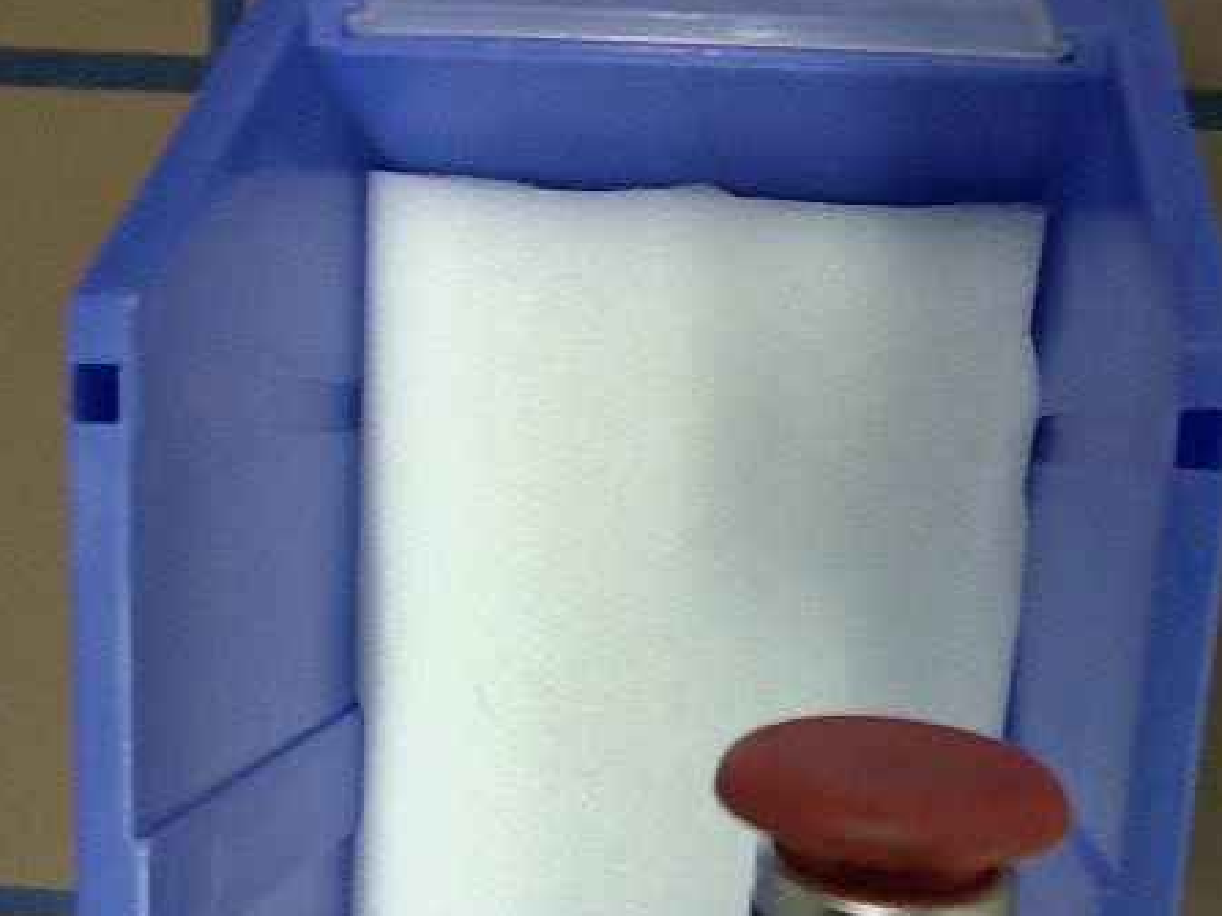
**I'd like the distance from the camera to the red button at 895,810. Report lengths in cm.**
14.5 cm from the camera.

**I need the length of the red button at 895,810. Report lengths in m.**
I'd guess 0.042 m.

